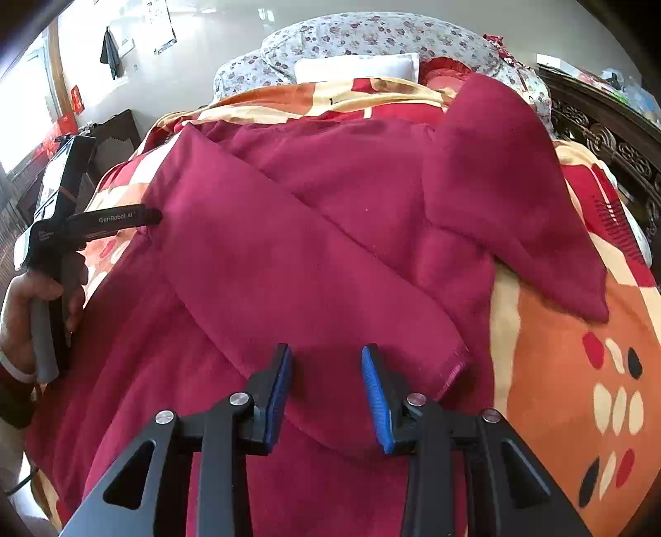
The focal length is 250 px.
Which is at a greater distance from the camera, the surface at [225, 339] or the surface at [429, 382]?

The surface at [225, 339], I'd say.

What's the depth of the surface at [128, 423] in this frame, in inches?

Around 4.1 inches.

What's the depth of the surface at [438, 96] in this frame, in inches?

13.9 inches, roughly.

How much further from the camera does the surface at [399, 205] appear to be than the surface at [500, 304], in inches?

Close to 1.4 inches.

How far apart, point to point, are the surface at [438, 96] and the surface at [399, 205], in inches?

Straight line: 15.6 inches.

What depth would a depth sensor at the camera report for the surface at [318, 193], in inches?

I'd estimate 7.4 inches.

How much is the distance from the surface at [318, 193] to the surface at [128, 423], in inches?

They're about 8.4 inches apart.

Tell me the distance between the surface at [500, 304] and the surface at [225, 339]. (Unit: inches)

Around 6.5 inches, point to point.

